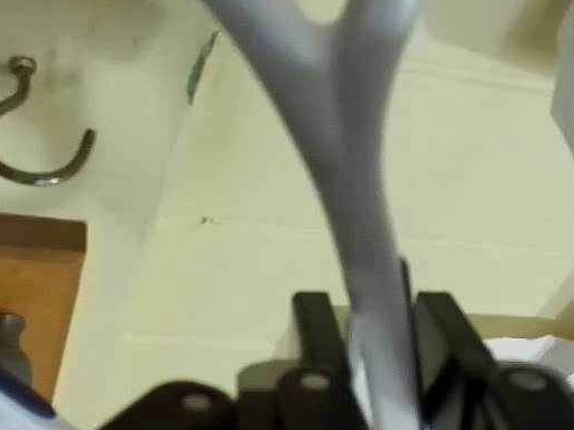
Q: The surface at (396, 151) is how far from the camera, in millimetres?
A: About 288 millimetres.
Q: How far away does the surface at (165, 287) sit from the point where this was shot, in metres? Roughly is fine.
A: About 0.33 metres.
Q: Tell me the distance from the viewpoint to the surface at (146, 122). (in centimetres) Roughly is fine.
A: About 23 centimetres.
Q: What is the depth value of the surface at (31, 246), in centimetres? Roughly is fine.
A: About 24 centimetres.
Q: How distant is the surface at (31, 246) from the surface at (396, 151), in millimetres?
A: About 127 millimetres.
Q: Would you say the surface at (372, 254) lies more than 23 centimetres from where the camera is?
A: Nope.
